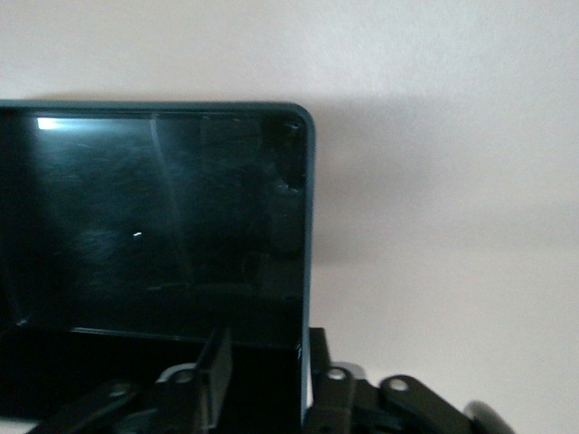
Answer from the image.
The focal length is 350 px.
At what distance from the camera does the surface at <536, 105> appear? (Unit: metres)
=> 0.246
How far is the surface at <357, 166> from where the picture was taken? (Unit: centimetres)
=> 27.5
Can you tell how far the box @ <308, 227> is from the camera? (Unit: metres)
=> 0.211
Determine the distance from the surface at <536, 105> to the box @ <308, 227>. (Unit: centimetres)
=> 18.8
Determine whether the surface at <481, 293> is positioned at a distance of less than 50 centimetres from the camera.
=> yes
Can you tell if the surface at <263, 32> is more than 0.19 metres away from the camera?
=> yes
